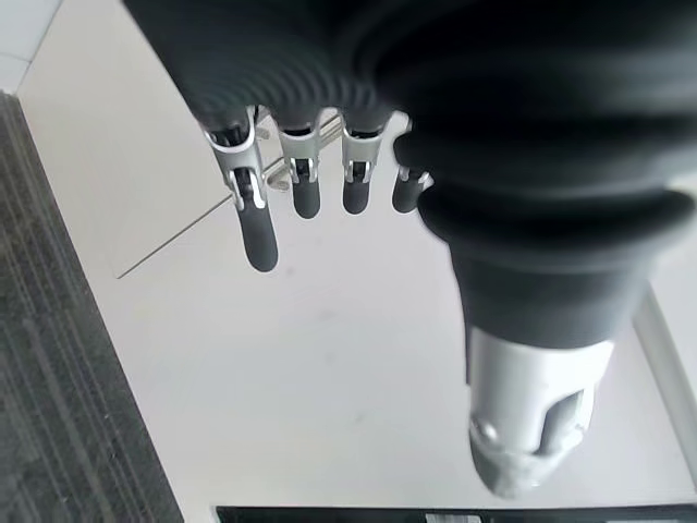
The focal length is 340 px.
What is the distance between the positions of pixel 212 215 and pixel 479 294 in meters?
0.448

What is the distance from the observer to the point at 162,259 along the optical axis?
1.710 ft

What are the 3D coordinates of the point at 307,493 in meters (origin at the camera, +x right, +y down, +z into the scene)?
(-0.062, 0.289, 0.458)

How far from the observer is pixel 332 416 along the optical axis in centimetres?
41.2

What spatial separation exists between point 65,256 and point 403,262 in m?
0.611

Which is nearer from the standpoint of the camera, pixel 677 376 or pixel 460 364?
pixel 677 376

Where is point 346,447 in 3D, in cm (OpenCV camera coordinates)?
(-0.8, 20.3, 41.0)

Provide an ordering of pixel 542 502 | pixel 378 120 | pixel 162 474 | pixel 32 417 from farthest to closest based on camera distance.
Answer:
1. pixel 162 474
2. pixel 32 417
3. pixel 542 502
4. pixel 378 120

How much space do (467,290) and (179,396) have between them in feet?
2.026

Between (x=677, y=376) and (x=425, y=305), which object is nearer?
(x=677, y=376)

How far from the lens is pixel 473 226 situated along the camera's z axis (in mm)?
61

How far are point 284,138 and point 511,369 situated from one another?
117 millimetres

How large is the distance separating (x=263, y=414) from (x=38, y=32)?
27.44 inches

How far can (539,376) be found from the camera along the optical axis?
68 mm

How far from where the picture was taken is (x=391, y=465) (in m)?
0.382

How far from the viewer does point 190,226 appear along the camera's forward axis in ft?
1.575

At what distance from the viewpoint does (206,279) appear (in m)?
0.481

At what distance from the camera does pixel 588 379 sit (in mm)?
69

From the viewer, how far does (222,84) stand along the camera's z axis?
7.1 cm

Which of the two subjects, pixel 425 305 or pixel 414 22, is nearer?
pixel 414 22

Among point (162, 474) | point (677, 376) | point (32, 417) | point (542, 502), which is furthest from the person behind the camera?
point (162, 474)

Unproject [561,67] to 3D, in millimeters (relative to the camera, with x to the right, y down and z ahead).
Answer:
(27, -28, 44)

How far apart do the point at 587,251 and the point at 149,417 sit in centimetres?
74.5
